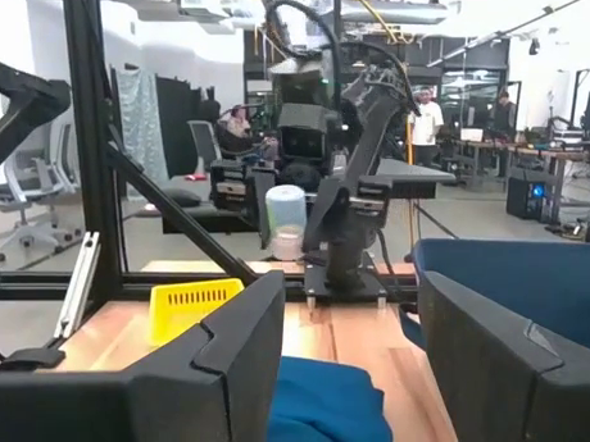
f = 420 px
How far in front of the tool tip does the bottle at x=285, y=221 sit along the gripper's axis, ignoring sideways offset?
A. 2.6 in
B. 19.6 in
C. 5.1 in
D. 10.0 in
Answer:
D.
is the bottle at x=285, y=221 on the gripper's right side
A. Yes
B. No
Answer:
B.
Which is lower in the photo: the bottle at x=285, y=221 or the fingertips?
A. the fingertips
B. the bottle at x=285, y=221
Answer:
A.
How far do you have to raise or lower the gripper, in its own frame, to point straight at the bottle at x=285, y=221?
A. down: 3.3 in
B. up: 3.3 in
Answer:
A.
